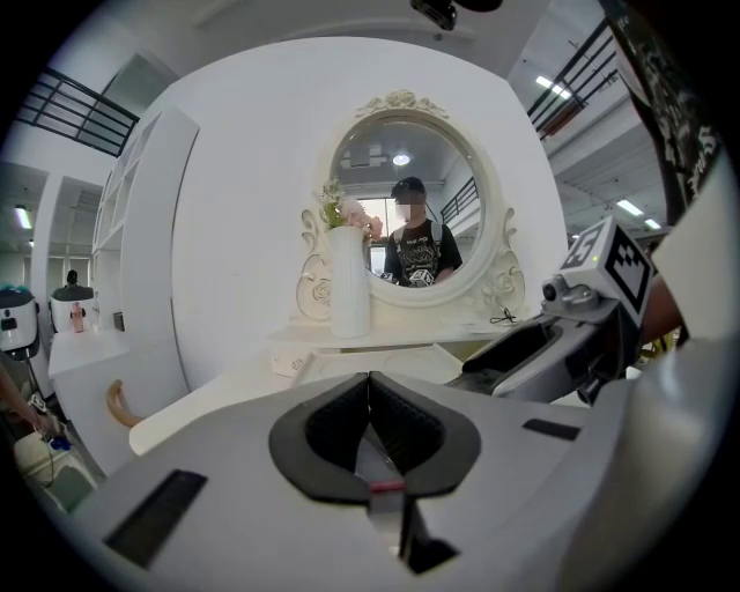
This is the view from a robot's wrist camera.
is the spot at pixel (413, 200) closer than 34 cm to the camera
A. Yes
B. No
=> B.
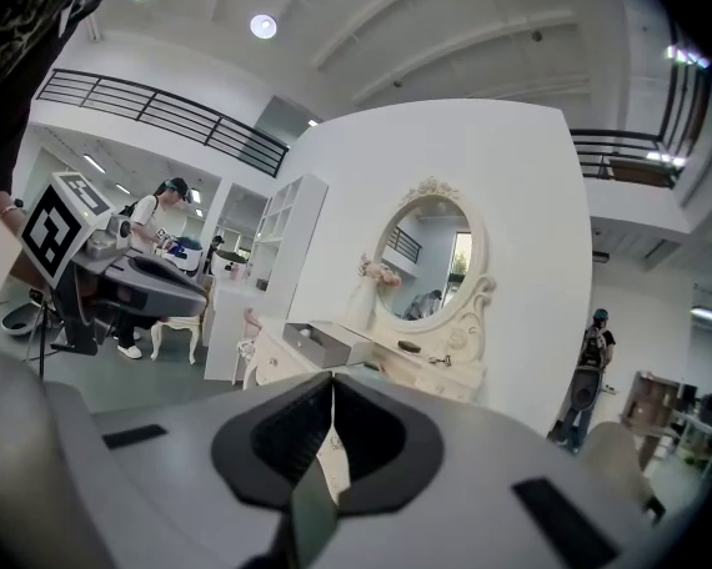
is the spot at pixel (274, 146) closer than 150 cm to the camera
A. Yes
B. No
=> B.
